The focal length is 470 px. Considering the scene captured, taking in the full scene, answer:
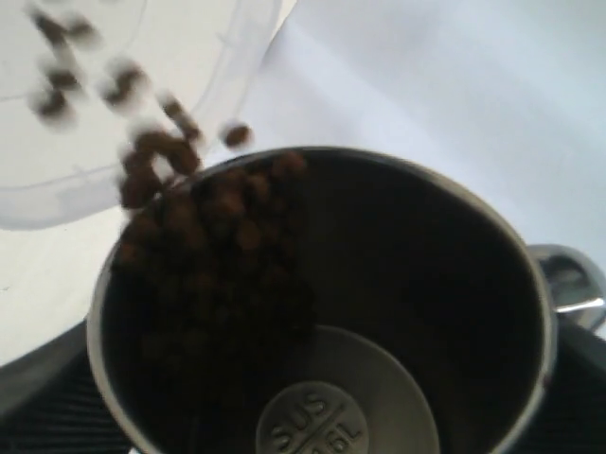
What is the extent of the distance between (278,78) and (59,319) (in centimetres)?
37.5

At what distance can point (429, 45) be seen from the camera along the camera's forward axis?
0.401m

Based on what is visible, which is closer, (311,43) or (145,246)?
(145,246)

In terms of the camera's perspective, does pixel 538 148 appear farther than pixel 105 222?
No

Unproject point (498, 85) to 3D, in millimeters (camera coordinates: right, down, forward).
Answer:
(158, -99, 379)

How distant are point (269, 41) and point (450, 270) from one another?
1.348 ft

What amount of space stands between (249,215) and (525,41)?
13.50 inches

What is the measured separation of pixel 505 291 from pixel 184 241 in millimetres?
70

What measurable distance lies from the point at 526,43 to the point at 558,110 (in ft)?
0.192

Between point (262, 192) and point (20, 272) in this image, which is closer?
point (262, 192)

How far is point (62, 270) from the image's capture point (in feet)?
1.575

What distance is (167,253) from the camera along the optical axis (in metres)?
0.106

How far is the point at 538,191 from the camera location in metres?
0.369

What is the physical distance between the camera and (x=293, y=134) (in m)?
0.460

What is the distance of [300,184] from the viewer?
11.9 cm

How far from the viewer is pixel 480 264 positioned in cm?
10.2

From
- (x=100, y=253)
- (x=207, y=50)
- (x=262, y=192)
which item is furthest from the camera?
(x=100, y=253)

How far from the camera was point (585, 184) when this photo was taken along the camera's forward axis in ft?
1.167

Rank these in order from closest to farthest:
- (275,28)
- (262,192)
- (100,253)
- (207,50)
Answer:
(262,192) → (207,50) → (275,28) → (100,253)

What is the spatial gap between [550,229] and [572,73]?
120 millimetres

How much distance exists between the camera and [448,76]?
396mm

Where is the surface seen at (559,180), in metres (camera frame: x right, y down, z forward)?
(0.198, -0.022, 0.363)

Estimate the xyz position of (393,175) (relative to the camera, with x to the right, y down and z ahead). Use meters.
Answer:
(0.022, -0.008, 0.112)
